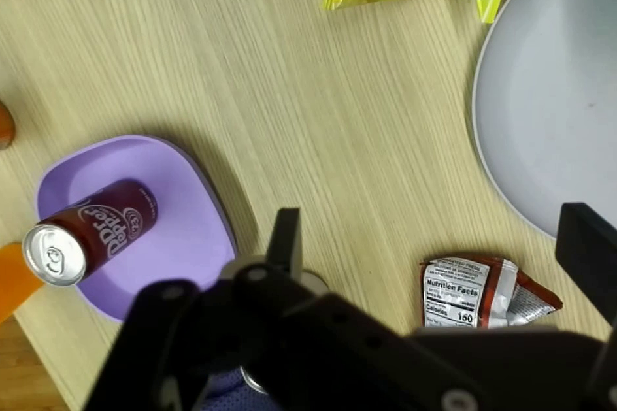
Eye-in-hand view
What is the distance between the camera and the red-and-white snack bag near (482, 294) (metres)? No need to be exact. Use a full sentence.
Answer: The red-and-white snack bag near (482, 294) sits 0.38 m from the camera.
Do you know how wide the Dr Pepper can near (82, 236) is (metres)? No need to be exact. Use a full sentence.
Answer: The true width of the Dr Pepper can near (82, 236) is 0.05 m.
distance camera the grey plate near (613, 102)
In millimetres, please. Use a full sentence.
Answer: Measured from the camera, the grey plate near (613, 102) is 363 mm away.
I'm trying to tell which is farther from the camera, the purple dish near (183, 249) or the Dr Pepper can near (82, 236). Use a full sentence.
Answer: Of the purple dish near (183, 249) and the Dr Pepper can near (82, 236), the camera is farther from the purple dish.
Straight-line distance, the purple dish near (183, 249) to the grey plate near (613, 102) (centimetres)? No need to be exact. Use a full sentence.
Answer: The real-world distance between the purple dish near (183, 249) and the grey plate near (613, 102) is approximately 40 cm.
